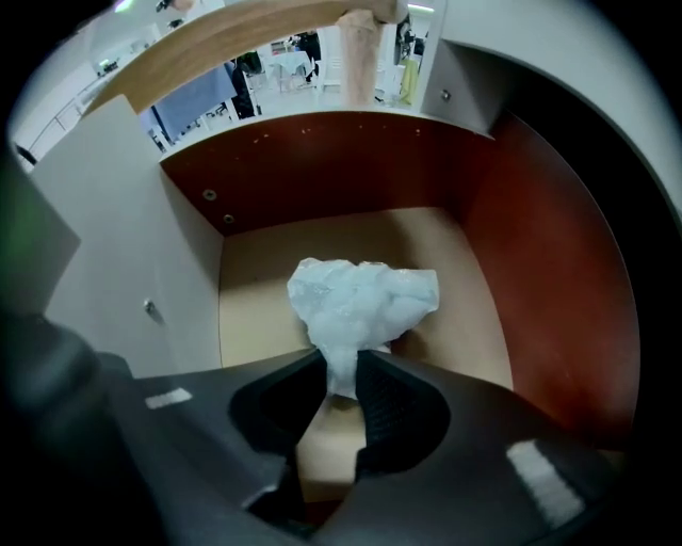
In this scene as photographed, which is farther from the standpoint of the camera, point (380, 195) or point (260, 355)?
point (380, 195)

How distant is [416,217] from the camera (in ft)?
0.504

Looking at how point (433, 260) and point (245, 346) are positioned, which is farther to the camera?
point (433, 260)

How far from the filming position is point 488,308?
0.391ft

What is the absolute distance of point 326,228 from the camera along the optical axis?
0.492ft

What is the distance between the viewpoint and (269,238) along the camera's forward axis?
0.148m

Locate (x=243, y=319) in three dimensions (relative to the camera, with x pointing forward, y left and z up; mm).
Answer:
(122, 86, -43)

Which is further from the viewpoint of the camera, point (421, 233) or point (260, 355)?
point (421, 233)

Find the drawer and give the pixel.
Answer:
[321,172]

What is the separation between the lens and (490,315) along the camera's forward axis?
0.117 m

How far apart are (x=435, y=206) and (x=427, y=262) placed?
73mm

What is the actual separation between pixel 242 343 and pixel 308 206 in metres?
0.134

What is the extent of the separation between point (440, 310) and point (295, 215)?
6.17 inches

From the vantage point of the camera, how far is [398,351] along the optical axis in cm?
12.3

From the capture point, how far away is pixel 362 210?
0.507ft

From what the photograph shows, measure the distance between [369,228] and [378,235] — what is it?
0.037 ft

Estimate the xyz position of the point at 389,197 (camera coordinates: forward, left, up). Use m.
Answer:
(0.144, -0.044, 0.069)

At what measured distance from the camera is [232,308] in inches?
4.96
